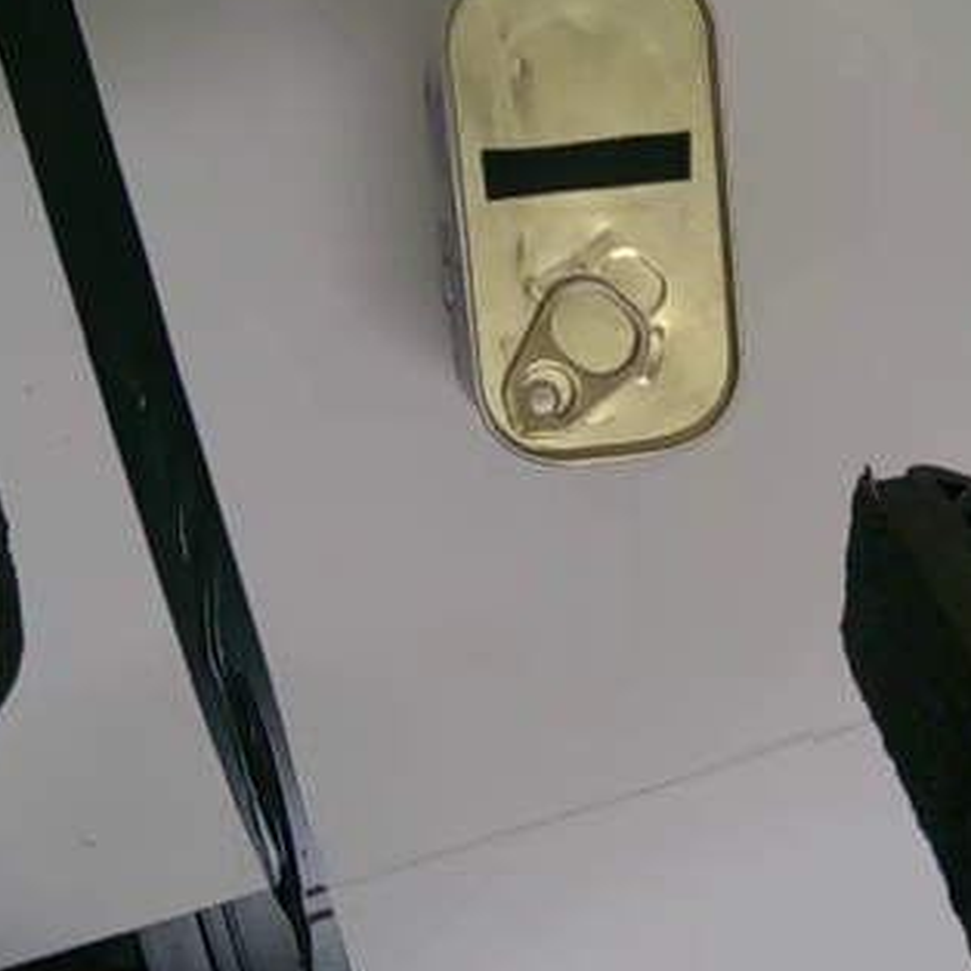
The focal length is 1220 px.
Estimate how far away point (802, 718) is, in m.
0.320
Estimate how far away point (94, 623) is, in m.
0.281
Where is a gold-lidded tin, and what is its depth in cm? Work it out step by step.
Pixel: (573, 66)
Edge pixels: (447, 216), (724, 195)
Size in the image = sqrt((724 - 447)^2 + (216 - 195)^2) = 278 px
Real size ≈ 5.8 cm
Depth = focal length * real size / size in the image = 1220 * 5.8 / 278 = 25.5 cm
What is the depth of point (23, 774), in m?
0.281
